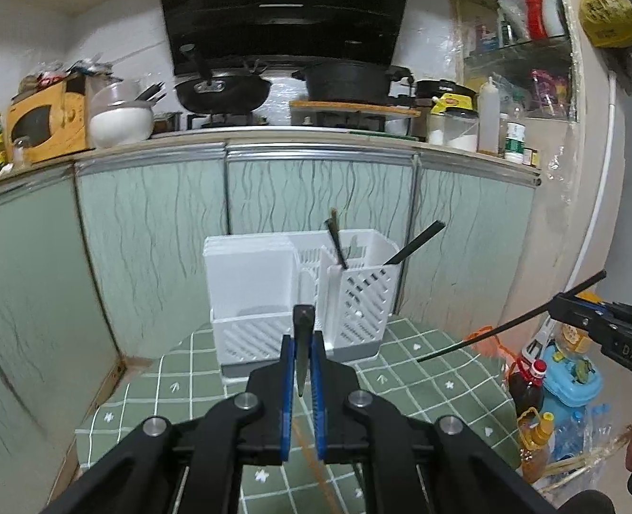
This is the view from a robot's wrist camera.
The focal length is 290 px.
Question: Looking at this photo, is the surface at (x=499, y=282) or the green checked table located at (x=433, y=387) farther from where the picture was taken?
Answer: surface at (x=499, y=282)

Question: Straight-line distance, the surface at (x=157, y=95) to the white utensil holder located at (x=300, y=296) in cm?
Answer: 70.7

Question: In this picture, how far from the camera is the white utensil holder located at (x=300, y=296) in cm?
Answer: 35.1

